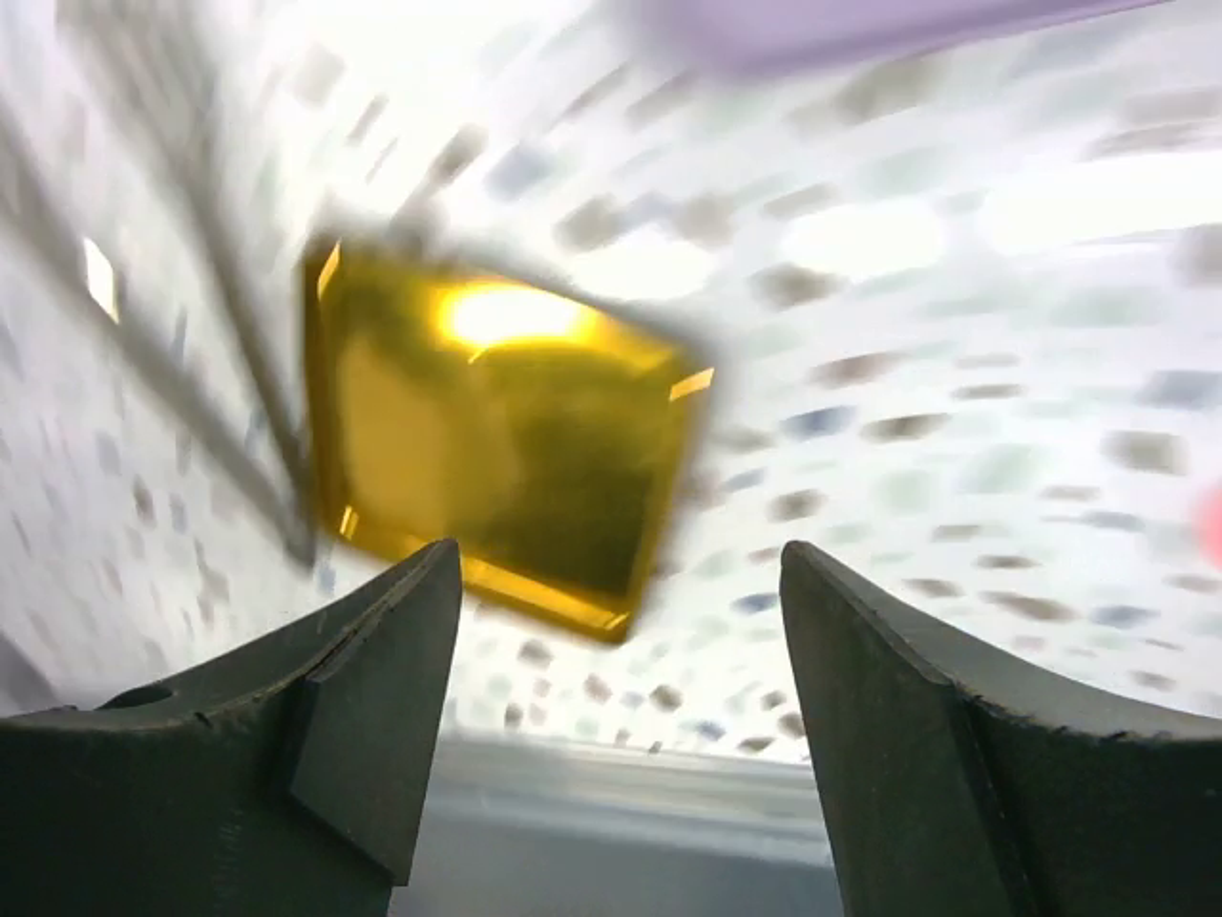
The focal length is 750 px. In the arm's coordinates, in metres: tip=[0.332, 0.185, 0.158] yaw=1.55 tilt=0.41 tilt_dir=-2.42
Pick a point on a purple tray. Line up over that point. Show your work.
Purple tray: at (732, 37)
Where the gripper would land: (742, 301)
Gap right in the picture ~ -0.009 m
Gap up in the picture ~ 0.084 m
Picture right, in the arm's axes = (cos(yaw), sin(yaw)) = (cos(1.55), sin(1.55)) = (0.021, 1.000)
Picture up, in the arm's axes = (-sin(yaw), cos(yaw)) = (-1.000, 0.021)
Move = gap right * picture right + gap up * picture up = -0.009 * (0.021, 1.000) + 0.084 * (-1.000, 0.021) = (-0.084, -0.007) m
New position = tip + move = (0.332, 0.185) + (-0.084, -0.007) = (0.248, 0.178) m
Length of the move = sqrt((-0.084)**2 + (-0.007)**2) = 0.084 m
Lined up before moving (within 0.02 m)? 0.084 >= 0.02, so no
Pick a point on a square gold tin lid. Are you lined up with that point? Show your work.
Square gold tin lid: at (493, 411)
Where the gripper would land: (742, 301)
Gap right in the picture ~ -0.105 m
Gap up in the picture ~ -0.061 m
Picture right, in the arm's axes = (cos(yaw), sin(yaw)) = (cos(1.55), sin(1.55)) = (0.021, 1.000)
Picture up, in the arm's axes = (-sin(yaw), cos(yaw)) = (-1.000, 0.021)
Move = gap right * picture right + gap up * picture up = -0.105 * (0.021, 1.000) + (-0.061) * (-1.000, 0.021) = (0.059, -0.106) m
New position = tip + move = (0.332, 0.185) + (0.059, -0.106) = (0.391, 0.079) m
Length of the move = sqrt(0.059**2 + (-0.106)**2) = 0.121 m
Lined up (within 0.02 m)? 0.121 >= 0.02, so no
